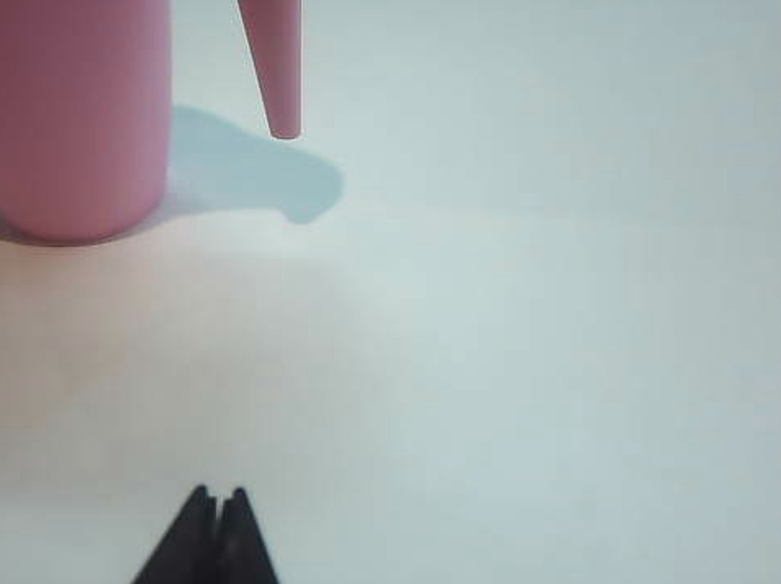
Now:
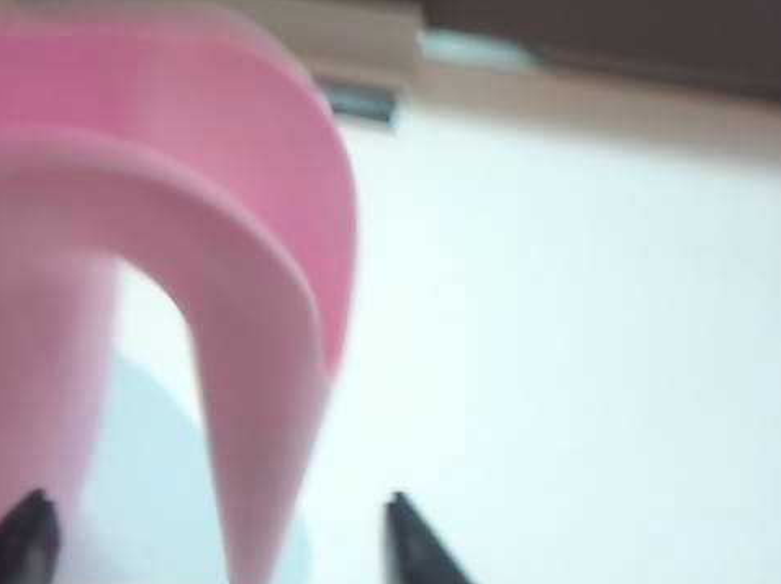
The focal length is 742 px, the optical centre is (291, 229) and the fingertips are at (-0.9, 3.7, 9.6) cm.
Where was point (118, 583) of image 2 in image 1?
[199, 208]
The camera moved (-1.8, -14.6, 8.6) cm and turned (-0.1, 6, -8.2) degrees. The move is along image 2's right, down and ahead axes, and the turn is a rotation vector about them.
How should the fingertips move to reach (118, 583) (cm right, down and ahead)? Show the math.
In image 1: (199, 208)
Lens distortion: small
Without the rotation = (199, 208) rotated by (0.1, -6, 8.2) degrees = (123, 188)
Parallax in y = 188 - 583 = -395 px
Pixels from centre = 188 - 229 = -41 px
Depth = (focal length × move down - pixels from centre × move ahead) / parallax = (742 × (-14.6) - (-41) × 8.6) / (-395) = (-10833.2 - (-352.6)) / (-395) = -10480.6 / (-395) = 26.5 cm
Right of the camera ≈ -6.1 cm
Down from the camera ≈ 12.5 cm
Offset = (right, down, depth) - fingertips = (-6.1, 12.5, 26.5) - (-0.9, 3.7, 9.6) = (-5.2, 8.8, 16.9) cm
Between the fingers? no
